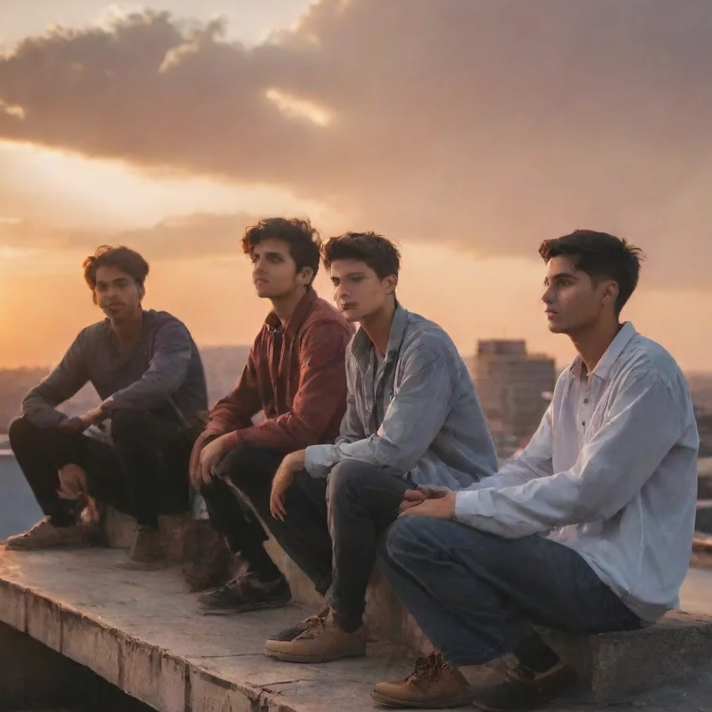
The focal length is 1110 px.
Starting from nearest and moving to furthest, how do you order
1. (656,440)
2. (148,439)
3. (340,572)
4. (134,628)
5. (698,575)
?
(656,440)
(340,572)
(134,628)
(148,439)
(698,575)

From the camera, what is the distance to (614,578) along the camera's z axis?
2.63 metres

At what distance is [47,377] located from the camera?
5.41 metres

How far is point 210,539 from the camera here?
4.85 meters

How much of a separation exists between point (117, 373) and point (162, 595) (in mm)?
1364

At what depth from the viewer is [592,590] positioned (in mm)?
2636

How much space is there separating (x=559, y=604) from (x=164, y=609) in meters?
1.85

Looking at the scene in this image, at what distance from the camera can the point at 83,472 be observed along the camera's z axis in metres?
5.41

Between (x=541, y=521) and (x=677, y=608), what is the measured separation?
2.81ft

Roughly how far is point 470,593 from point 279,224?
6.09 ft

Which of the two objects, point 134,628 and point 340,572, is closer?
point 340,572

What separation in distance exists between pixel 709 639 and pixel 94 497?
3.47 metres

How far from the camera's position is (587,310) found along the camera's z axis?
278cm

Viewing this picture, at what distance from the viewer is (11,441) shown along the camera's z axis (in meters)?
5.35

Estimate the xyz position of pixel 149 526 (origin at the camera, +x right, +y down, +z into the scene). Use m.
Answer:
(-0.93, 0.77, 5.01)

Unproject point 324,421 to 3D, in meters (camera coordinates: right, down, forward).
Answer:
(-0.11, 0.23, 3.84)

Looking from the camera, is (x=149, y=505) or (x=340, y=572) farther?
(x=149, y=505)

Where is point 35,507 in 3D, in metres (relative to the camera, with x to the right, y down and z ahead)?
(-2.62, 1.24, 9.06)

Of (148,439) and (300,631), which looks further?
(148,439)

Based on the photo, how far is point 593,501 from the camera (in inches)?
103

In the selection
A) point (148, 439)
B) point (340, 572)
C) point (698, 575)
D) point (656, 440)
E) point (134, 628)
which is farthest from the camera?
point (698, 575)

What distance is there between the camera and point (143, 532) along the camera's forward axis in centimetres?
503

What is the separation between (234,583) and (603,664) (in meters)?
1.63
